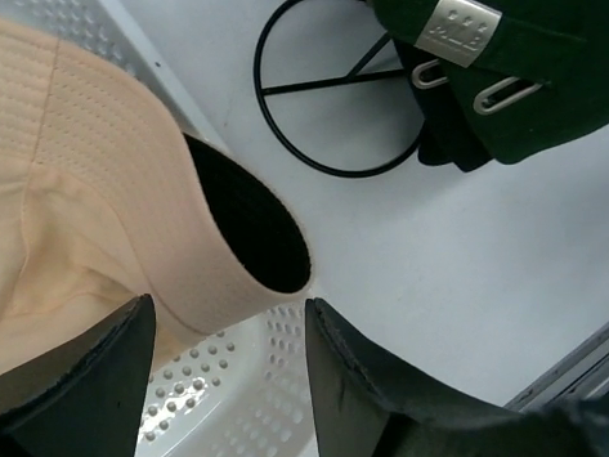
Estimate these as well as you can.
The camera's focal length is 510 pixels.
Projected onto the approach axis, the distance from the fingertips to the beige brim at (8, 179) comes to 8.4 cm.
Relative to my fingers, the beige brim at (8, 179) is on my left.
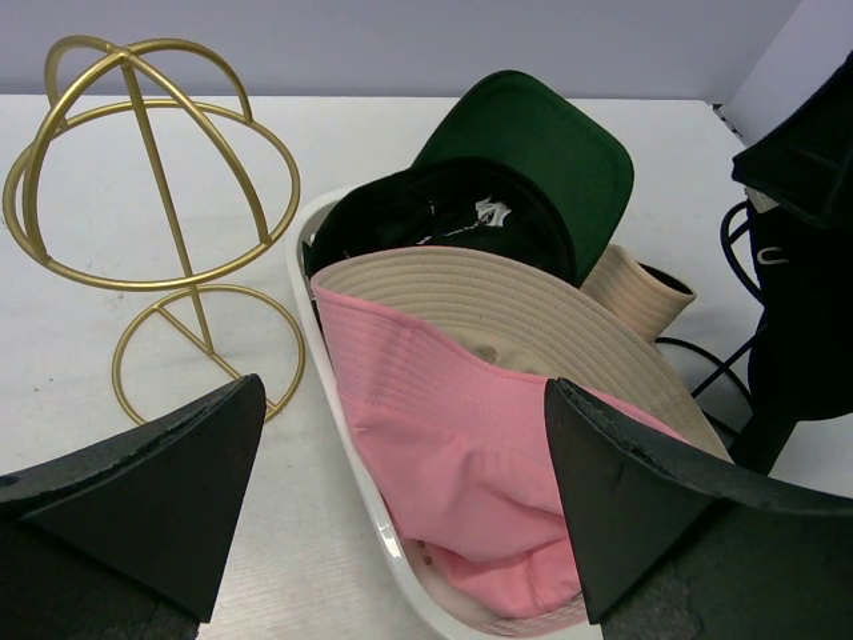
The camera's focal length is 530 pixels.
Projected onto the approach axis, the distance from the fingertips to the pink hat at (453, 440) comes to 6.7 cm.
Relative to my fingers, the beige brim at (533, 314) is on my right.
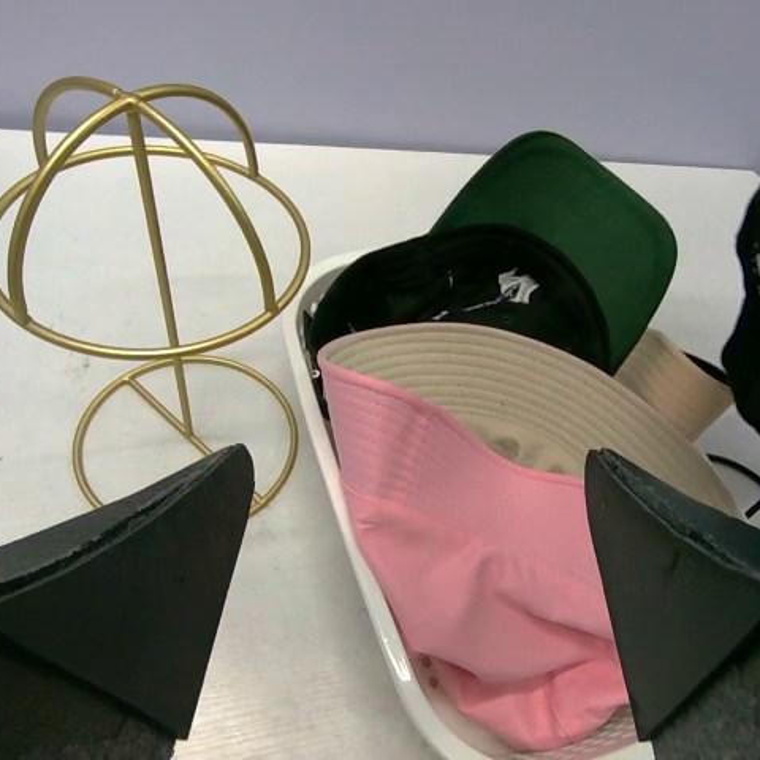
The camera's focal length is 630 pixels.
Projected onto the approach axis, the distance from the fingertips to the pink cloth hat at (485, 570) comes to 5.1 cm.
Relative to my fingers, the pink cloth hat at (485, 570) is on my right.
